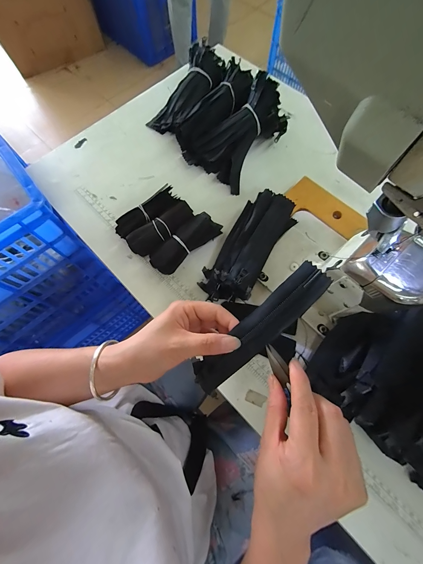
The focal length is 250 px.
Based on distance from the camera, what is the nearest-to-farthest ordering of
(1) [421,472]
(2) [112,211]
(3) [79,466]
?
(3) [79,466], (1) [421,472], (2) [112,211]

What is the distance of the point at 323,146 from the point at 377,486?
0.546 meters

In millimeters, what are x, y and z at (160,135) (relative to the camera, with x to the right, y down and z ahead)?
(-106, -307, 512)

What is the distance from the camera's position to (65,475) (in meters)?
0.199

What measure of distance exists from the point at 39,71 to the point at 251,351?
2689 mm

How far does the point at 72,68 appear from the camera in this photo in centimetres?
191.1

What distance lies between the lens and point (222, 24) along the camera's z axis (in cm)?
150.6

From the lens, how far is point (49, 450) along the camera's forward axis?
20.2cm

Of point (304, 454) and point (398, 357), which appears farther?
point (398, 357)

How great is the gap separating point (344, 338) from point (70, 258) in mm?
561

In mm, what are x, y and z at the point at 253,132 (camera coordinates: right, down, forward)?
(79, -278, 456)

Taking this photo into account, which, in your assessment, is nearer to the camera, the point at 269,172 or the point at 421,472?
the point at 421,472

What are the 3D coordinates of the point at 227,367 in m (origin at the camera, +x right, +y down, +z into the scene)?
(0.016, 0.088, 0.251)

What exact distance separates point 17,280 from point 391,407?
675 millimetres

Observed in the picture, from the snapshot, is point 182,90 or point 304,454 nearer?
point 304,454

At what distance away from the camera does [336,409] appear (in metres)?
0.200

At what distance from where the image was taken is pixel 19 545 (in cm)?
16.2

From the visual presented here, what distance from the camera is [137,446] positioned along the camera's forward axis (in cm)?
32.7

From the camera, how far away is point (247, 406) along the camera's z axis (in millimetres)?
332

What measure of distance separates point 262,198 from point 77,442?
394 mm

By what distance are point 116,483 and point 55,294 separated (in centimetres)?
53.1

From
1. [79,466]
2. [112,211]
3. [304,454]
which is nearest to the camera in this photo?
[304,454]

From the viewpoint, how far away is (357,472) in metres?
0.185
